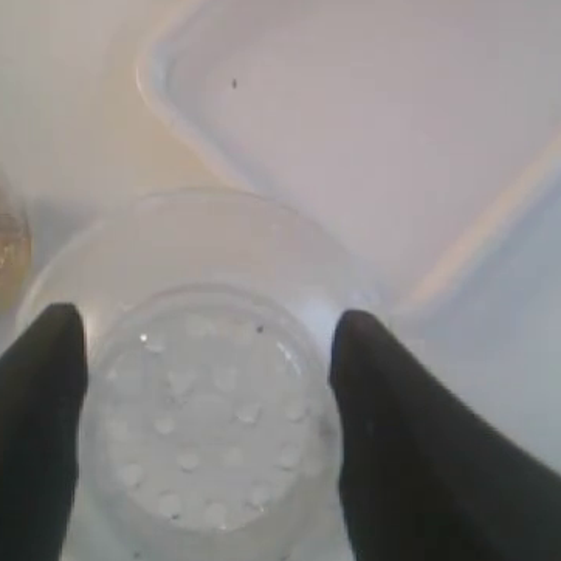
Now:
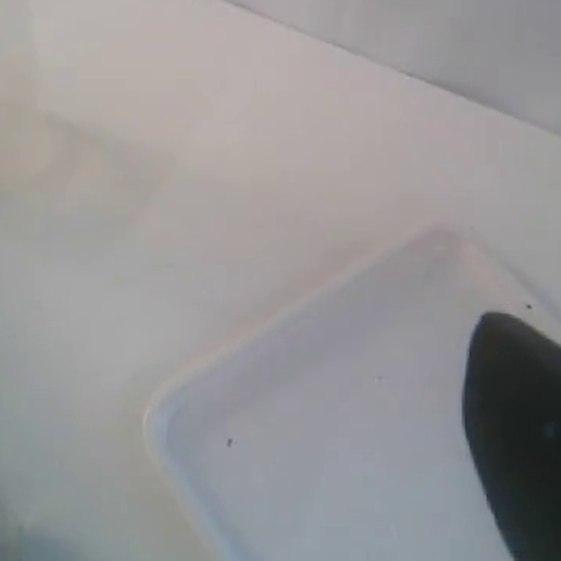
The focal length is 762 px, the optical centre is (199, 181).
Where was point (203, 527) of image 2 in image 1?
[221, 167]
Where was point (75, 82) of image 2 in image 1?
out of view
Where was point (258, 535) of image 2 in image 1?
[279, 164]
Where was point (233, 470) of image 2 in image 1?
[242, 107]
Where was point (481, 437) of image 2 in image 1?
on the gripper
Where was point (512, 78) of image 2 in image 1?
out of view
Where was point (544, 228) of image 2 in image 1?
out of view
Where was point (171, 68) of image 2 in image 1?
out of view
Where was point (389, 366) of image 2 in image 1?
out of view
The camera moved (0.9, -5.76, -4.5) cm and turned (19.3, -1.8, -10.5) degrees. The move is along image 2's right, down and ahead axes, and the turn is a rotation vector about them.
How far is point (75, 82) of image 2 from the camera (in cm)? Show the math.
Match in image 1: out of view, so can't triangulate
Depth: about 53.8 cm
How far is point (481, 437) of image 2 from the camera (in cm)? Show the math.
Match in image 1: it moves with the camera, so can't triangulate
Depth: about 10.1 cm
